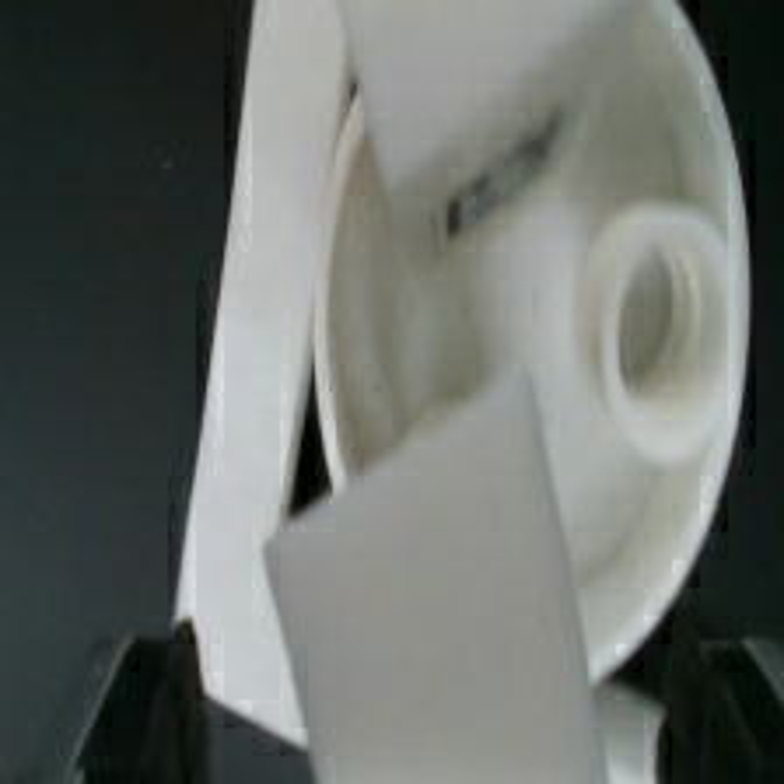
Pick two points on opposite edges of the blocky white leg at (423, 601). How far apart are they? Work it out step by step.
Physical size ≈ 3.7 cm
Edges: (283, 630), (568, 573)
Size in the image = √((568 − 283)² + (630 − 573)²) = 291 px
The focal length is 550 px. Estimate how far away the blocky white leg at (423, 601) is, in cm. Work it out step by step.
Depth = focal length × physical size / size in the image = 550 × 3.7 / 291 = 7.0 cm
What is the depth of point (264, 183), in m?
0.130
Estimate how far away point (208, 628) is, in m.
0.141
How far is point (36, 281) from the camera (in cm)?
15.9
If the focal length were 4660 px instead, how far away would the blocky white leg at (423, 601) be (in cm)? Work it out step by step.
Depth = focal length × physical size / size in the image = 4660 × 3.7 / 291 = 59.3 cm
